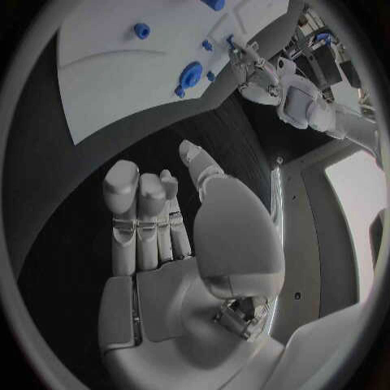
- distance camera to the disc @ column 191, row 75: 18 centimetres
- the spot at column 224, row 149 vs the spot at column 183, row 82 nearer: The spot at column 183, row 82
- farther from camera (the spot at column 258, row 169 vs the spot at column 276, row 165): The spot at column 276, row 165
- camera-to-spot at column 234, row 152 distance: 140 centimetres
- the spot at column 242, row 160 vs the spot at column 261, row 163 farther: The spot at column 261, row 163
